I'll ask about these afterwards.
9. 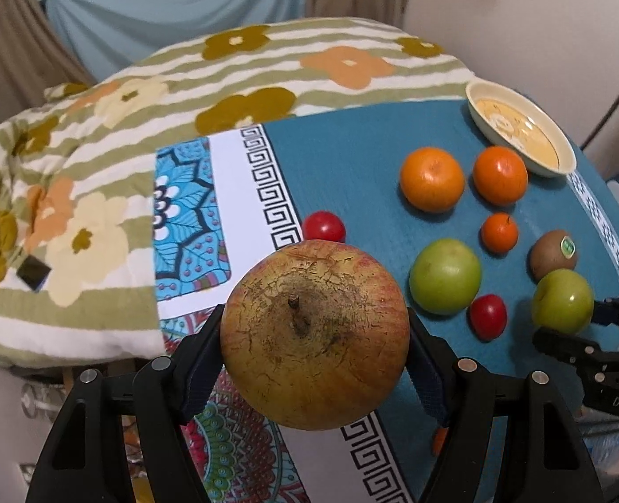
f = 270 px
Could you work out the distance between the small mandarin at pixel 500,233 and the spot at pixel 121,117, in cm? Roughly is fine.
92
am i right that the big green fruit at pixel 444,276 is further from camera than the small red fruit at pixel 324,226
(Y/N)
N
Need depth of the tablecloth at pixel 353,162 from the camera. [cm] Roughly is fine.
26
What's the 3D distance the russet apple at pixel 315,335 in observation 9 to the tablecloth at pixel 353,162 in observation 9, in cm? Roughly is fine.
21
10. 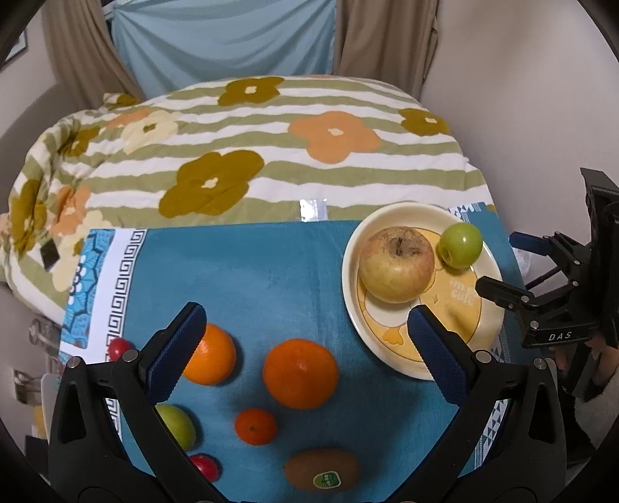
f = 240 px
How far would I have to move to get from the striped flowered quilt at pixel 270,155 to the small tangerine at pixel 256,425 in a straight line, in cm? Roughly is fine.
62
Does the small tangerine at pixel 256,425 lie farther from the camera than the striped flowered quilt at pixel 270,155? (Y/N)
N
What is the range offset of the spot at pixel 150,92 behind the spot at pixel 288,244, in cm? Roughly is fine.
78
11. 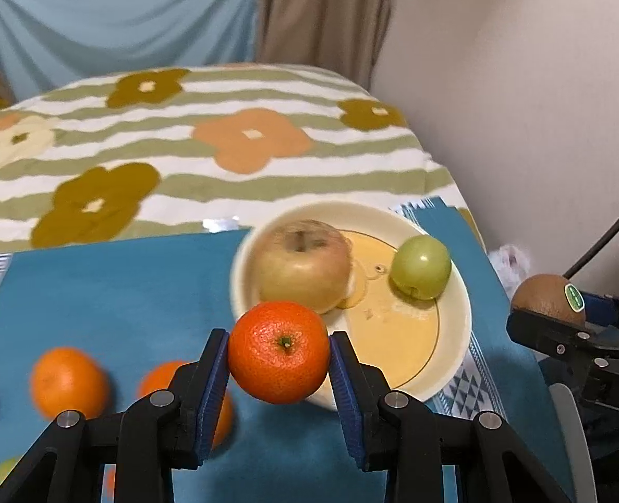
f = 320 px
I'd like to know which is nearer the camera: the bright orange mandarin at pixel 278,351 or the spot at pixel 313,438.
bright orange mandarin at pixel 278,351
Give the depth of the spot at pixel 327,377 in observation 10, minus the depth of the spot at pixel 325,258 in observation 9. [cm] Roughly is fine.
6
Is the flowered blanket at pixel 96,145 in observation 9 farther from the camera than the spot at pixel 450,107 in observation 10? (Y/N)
N
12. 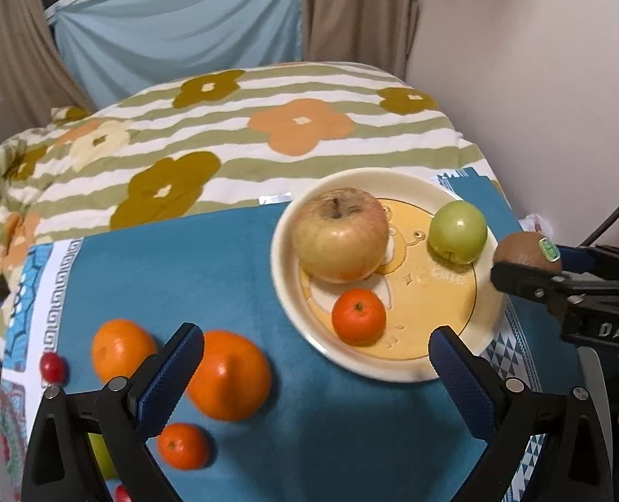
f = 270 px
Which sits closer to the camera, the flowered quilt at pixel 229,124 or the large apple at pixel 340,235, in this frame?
large apple
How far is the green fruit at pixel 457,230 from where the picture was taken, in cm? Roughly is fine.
20
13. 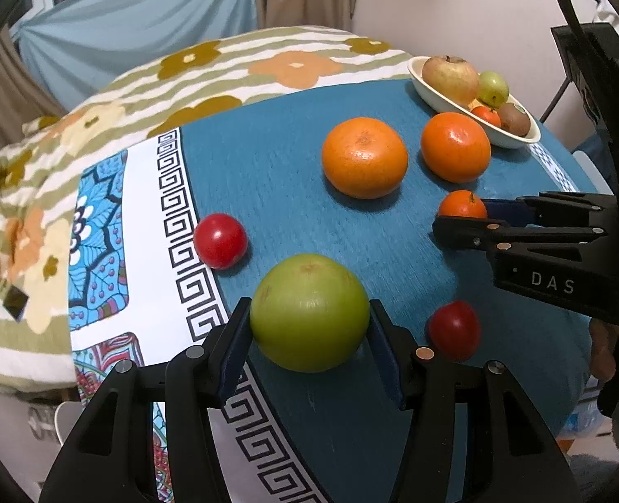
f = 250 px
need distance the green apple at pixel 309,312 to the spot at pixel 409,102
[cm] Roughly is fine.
28
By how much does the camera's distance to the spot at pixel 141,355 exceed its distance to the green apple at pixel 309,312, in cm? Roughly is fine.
3
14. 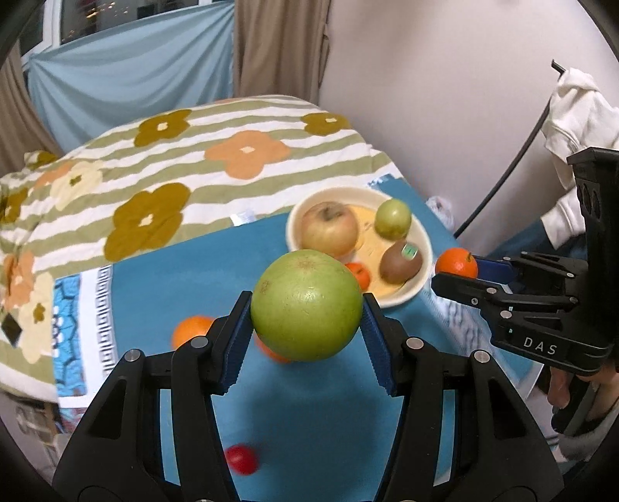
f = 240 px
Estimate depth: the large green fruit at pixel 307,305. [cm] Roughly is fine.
9
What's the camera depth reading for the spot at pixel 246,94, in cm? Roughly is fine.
119
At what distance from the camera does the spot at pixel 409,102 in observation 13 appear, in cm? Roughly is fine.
24
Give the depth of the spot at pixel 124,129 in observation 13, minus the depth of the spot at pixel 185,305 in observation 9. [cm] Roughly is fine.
32
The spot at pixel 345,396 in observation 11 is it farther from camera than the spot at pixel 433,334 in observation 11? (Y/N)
N
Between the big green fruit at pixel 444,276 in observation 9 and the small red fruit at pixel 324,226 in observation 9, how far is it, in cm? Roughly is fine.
9
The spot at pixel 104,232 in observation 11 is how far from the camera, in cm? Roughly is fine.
49
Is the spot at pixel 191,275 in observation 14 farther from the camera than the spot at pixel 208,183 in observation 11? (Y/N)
N
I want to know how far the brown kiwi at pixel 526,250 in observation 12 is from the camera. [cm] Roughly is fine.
13
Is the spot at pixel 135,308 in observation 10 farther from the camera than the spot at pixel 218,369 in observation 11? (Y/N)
Y
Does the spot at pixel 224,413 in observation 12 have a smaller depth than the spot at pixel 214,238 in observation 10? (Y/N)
Y
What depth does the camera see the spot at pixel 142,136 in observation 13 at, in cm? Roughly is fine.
50
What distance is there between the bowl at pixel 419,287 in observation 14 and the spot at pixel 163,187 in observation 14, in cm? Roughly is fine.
69
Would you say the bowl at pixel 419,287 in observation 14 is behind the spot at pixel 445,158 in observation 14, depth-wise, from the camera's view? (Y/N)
N
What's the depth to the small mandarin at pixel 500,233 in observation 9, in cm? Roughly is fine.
19
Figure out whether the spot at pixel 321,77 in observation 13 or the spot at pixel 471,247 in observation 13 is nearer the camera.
spot at pixel 471,247 in observation 13
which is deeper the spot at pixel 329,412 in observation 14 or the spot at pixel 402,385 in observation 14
spot at pixel 329,412 in observation 14
